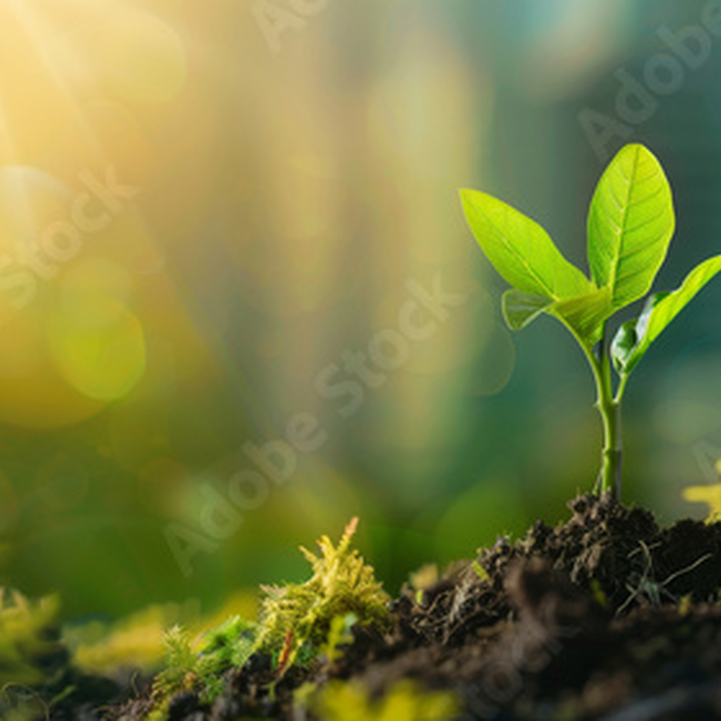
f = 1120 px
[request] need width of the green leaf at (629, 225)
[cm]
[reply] 2.0 cm
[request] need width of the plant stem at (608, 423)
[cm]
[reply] 0.4 cm
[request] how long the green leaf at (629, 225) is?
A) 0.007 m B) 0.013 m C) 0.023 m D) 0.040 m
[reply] D) 0.040 m
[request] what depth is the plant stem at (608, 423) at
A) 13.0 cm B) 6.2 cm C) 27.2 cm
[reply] C) 27.2 cm
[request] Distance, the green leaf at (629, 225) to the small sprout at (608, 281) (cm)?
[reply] 1.5 cm
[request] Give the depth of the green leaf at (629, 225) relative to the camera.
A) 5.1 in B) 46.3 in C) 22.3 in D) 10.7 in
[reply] D) 10.7 in
